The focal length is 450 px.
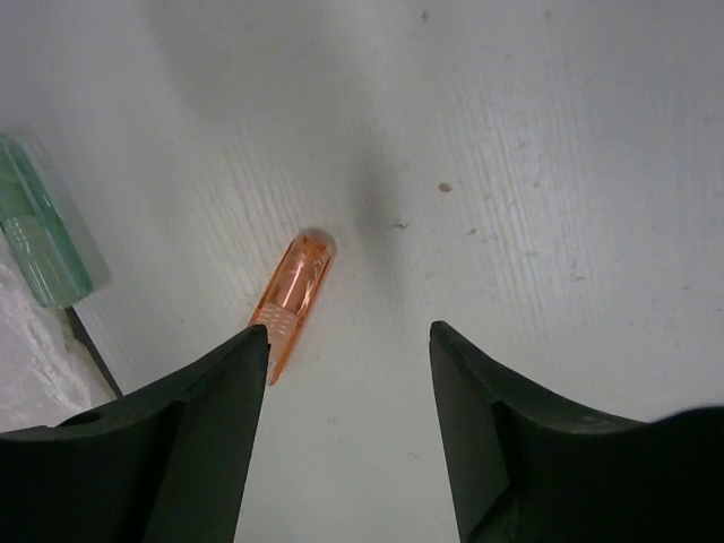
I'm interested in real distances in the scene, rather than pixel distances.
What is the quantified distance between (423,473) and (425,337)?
0.299ft

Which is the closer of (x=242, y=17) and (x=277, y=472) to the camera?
(x=242, y=17)

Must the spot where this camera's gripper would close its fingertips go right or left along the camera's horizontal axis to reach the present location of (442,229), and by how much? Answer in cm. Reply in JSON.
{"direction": "right", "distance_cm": 4.2}

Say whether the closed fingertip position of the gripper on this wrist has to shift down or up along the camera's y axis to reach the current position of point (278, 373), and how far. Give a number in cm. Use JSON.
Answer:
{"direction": "down", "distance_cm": 3.2}

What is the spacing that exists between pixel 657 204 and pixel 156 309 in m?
0.250

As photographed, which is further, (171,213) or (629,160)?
(171,213)

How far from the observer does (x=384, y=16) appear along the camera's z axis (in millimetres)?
179

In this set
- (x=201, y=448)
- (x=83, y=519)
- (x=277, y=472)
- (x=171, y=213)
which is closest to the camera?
(x=83, y=519)

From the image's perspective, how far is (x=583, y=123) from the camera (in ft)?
0.617

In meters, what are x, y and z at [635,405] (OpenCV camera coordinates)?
(0.144, 0.070, 0.236)

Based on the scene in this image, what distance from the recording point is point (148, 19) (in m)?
0.186

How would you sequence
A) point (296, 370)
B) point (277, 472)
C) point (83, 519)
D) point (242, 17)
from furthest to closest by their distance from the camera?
point (277, 472), point (296, 370), point (242, 17), point (83, 519)

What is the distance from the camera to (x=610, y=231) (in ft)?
0.668

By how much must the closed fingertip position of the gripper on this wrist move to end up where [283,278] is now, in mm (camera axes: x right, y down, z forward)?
(-34, -17, 67)

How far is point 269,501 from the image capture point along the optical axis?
281 millimetres

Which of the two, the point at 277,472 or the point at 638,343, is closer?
the point at 638,343

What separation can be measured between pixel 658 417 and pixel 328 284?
0.192 m

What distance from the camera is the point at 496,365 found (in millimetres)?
103

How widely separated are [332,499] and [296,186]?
194 mm

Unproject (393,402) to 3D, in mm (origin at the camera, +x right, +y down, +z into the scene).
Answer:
(16, 70, 247)

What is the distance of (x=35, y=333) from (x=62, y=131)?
0.376 ft

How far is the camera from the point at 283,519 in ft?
0.938

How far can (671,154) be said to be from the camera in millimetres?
190

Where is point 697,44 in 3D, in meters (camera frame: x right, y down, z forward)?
(0.131, -0.091, 0.175)

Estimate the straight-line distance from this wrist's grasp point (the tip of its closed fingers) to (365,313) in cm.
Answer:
7.9

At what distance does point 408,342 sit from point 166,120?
0.514ft

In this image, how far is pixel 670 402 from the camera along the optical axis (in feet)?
0.767
